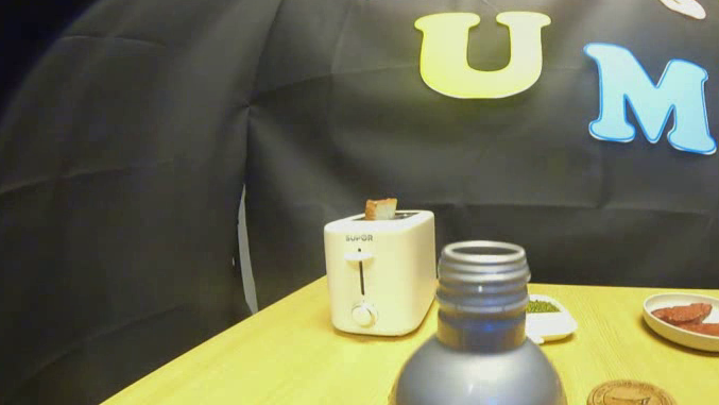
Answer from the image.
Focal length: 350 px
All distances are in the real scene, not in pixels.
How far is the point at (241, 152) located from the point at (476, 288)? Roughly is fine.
87 centimeters.
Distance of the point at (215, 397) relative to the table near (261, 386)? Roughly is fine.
6 centimeters.
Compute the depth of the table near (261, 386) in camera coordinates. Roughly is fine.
31 centimeters.
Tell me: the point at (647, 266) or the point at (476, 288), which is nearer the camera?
The point at (476, 288).
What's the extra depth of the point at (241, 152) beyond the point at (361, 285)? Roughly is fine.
46 centimeters.
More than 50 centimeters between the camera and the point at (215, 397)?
No.
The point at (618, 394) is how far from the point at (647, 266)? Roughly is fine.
52 centimeters.
